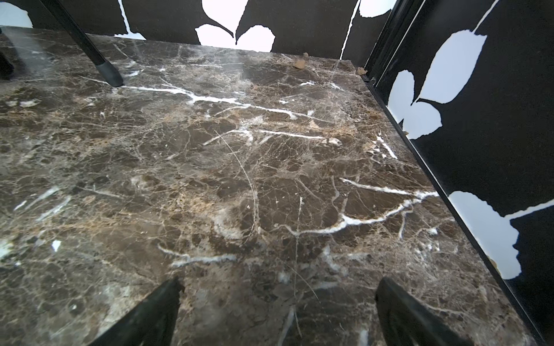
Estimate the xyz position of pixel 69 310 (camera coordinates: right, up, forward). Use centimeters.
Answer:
(-12.7, -7.6, 12.0)

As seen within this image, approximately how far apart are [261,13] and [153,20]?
18.1 cm

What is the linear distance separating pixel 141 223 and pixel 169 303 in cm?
9.7

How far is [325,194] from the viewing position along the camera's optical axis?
202mm

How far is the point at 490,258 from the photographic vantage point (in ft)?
0.774

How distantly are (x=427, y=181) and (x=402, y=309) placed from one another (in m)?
0.221

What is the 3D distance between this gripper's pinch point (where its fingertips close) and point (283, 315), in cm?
5.8

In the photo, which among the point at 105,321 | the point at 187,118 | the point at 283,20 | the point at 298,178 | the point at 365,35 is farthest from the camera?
the point at 365,35

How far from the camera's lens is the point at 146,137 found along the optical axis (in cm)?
20.3

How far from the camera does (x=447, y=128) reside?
288 mm

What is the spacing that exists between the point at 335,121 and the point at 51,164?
1.008ft

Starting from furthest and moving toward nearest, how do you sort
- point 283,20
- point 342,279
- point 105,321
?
point 283,20 → point 342,279 → point 105,321

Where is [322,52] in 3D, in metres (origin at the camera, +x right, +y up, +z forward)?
(0.096, 0.236, 0.392)

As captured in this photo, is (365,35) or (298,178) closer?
(298,178)

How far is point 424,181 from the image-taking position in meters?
0.238

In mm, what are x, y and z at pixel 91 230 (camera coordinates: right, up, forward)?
(-138, -37, 147)

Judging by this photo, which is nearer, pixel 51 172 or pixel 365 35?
pixel 51 172

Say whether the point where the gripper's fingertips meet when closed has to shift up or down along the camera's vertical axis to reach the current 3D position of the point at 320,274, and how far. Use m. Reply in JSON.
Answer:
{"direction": "down", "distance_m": 0.022}

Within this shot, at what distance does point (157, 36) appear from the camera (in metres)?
0.337

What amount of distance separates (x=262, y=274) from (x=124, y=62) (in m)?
0.320

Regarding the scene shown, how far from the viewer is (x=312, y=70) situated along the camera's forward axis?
13.70 inches

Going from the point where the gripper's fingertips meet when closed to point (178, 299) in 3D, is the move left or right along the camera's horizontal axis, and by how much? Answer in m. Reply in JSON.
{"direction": "left", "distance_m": 0.047}

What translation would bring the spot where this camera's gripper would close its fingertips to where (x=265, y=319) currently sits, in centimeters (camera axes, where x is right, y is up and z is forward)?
(-0.7, -4.1, 3.9)

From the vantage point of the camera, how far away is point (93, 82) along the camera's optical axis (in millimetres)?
238

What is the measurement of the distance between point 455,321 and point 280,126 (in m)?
0.237

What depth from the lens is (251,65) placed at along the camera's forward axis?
0.321 meters

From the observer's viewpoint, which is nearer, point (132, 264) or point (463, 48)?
point (132, 264)
